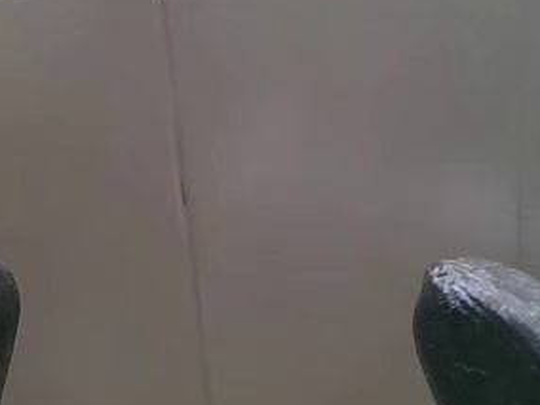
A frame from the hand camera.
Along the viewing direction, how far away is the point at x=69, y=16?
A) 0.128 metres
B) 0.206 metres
B)
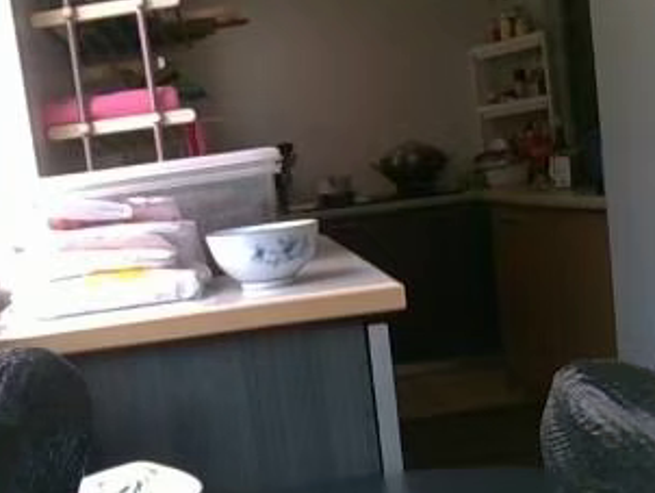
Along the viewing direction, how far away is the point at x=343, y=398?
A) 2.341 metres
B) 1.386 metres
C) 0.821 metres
C)
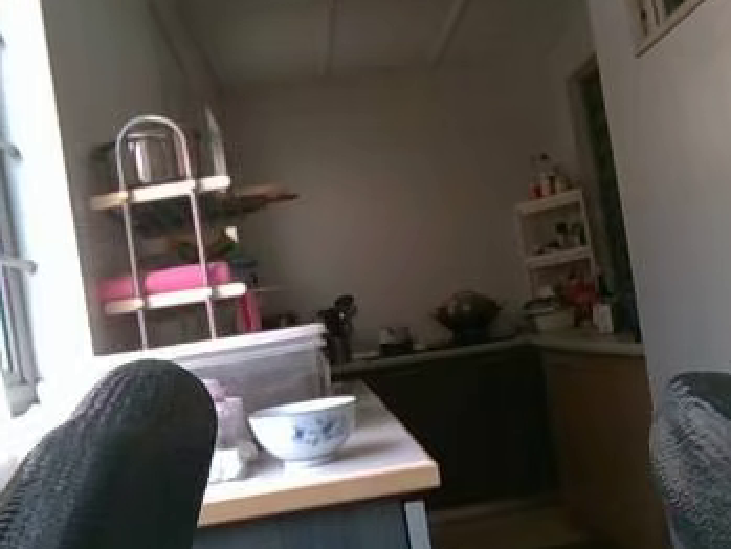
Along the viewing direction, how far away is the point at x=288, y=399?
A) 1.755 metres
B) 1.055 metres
B)
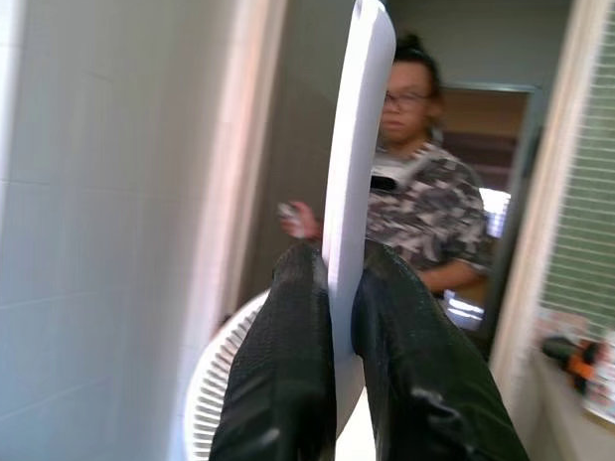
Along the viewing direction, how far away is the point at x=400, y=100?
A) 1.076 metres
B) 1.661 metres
A)
